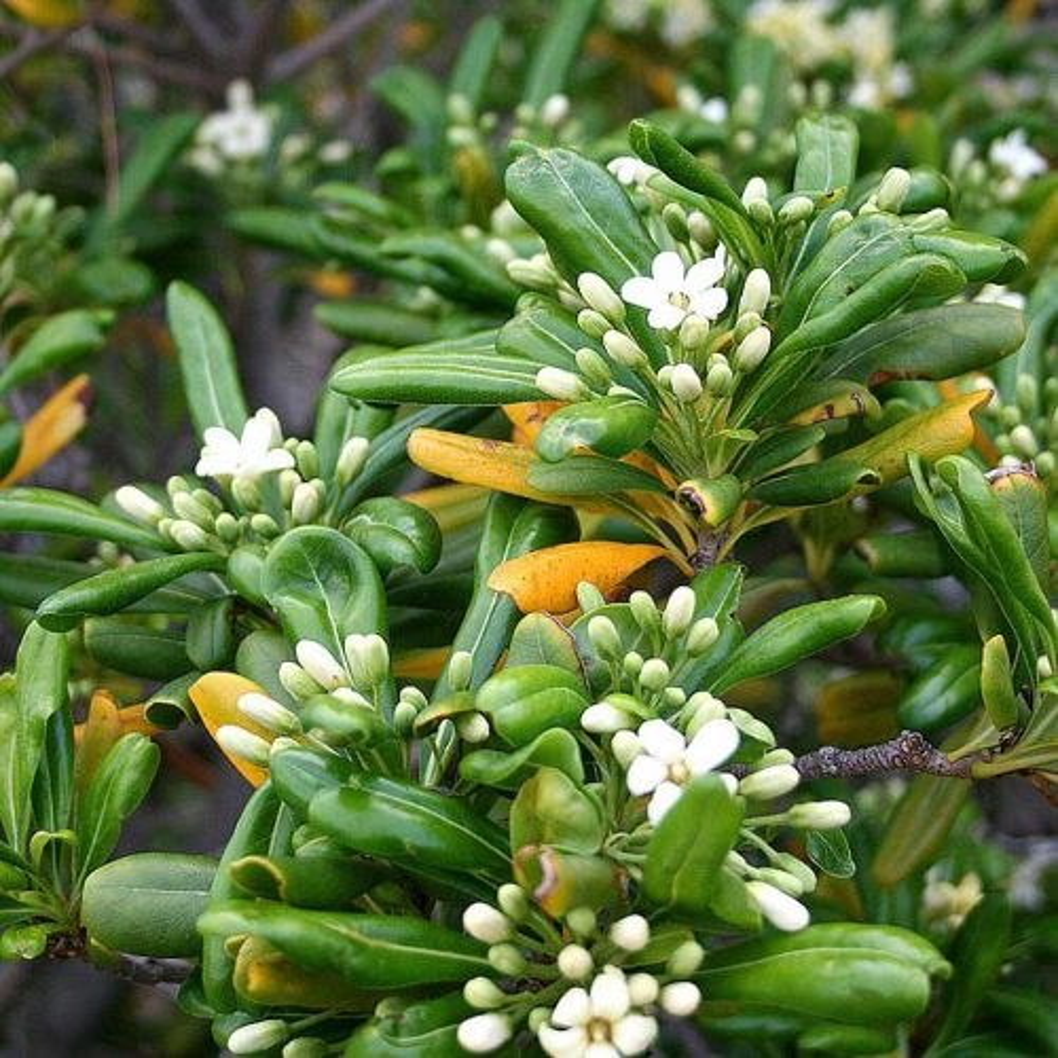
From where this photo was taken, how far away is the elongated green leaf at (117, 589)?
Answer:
47.4cm
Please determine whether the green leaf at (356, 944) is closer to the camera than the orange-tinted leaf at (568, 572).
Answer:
yes
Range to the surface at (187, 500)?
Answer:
50.1cm
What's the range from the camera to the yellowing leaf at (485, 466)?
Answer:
48.2cm
